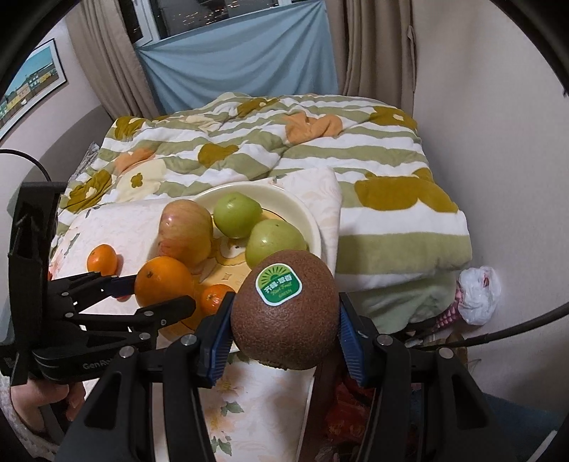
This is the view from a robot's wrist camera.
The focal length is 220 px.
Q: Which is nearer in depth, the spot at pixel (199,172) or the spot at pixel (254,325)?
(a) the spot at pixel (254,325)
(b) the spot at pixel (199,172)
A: (a) the spot at pixel (254,325)
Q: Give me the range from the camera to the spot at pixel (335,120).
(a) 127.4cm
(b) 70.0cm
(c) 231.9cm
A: (b) 70.0cm
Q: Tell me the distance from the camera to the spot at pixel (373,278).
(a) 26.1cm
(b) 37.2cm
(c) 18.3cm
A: (b) 37.2cm
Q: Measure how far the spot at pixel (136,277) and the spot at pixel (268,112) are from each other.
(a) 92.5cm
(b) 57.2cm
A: (a) 92.5cm
